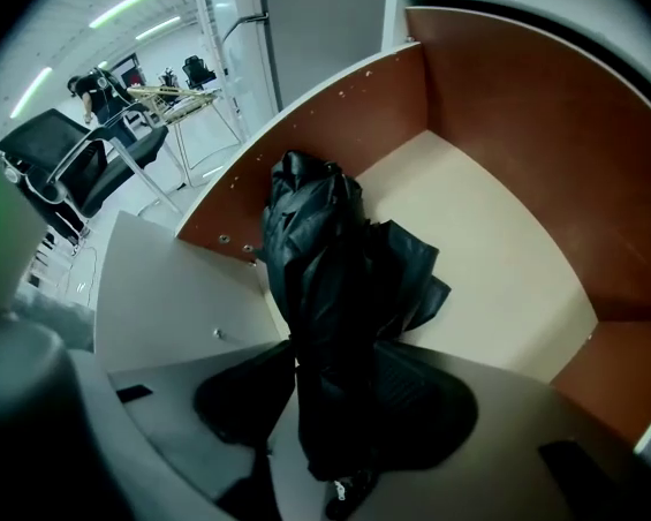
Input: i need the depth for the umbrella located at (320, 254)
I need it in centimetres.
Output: 8.7 centimetres
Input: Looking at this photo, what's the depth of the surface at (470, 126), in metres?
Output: 0.097 metres
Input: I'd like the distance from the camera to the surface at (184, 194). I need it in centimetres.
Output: 92.3 centimetres
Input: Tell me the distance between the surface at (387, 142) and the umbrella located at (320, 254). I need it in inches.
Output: 5.4 inches
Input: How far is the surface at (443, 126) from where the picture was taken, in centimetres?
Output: 12.2 centimetres
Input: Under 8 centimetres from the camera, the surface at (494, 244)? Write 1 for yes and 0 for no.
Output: 0
